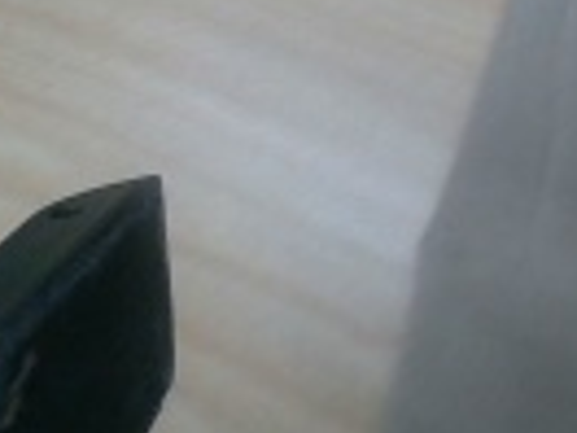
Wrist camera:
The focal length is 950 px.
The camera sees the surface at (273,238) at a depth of 18.0 centimetres.
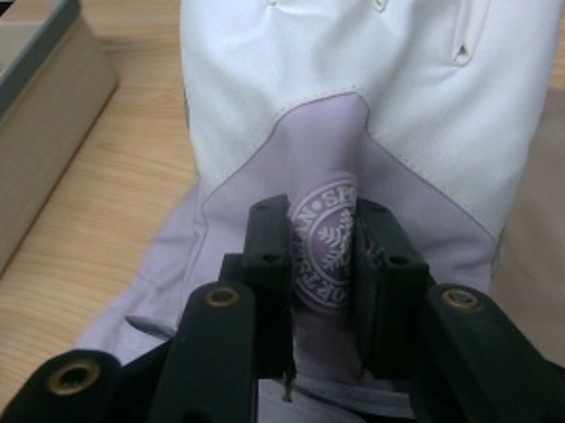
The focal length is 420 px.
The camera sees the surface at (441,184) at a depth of 10.3 centimetres.
